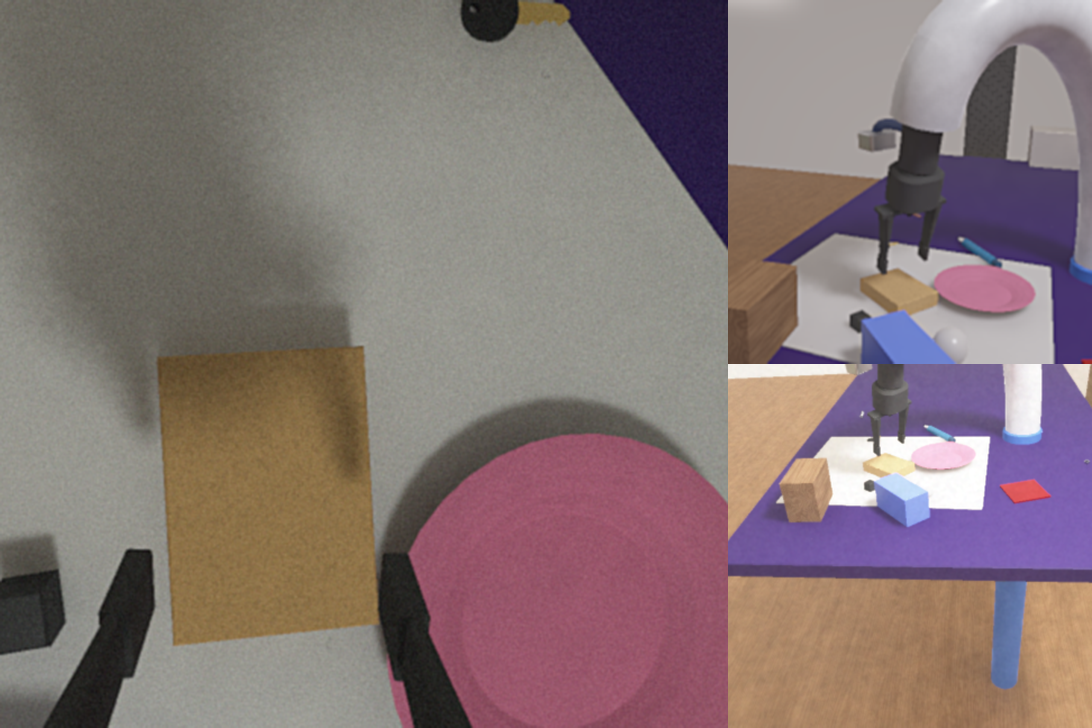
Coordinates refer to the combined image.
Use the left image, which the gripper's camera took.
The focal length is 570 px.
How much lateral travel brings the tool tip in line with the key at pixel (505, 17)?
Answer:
right 3.4in
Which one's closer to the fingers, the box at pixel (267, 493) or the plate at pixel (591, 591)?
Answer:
the box
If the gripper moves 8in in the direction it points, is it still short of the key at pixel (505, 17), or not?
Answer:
no
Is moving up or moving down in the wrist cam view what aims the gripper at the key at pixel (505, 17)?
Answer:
up
